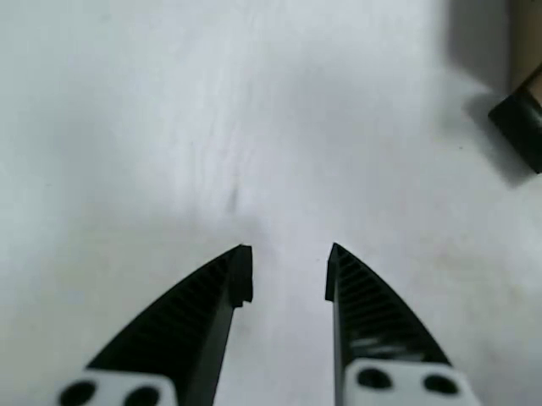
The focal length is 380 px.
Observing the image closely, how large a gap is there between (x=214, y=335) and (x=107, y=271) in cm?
10.1

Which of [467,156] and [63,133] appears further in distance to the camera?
[63,133]

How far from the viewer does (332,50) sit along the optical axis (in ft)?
0.653

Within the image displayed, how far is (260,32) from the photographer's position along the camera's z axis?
207mm

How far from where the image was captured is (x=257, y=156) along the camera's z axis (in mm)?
186

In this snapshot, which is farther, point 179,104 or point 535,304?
point 179,104

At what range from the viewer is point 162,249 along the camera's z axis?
0.178m

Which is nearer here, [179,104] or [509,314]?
[509,314]

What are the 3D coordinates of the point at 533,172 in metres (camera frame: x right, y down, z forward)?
(0.117, -0.013, 0.170)

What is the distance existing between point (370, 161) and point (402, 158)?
0.048ft

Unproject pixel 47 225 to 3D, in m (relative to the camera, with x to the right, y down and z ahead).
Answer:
(-0.109, 0.011, 0.187)

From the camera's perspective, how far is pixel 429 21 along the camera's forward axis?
0.649 feet

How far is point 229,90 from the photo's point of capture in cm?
19.8

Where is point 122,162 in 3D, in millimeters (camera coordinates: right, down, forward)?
(-75, -20, 192)

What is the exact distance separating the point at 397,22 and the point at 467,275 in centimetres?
13.1

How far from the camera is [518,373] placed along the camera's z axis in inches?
5.87

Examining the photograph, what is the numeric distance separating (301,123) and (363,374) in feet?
0.442

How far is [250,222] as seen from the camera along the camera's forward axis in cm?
17.7

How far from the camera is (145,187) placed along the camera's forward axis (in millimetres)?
187

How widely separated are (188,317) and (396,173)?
12.0 cm

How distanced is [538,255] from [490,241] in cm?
1.9
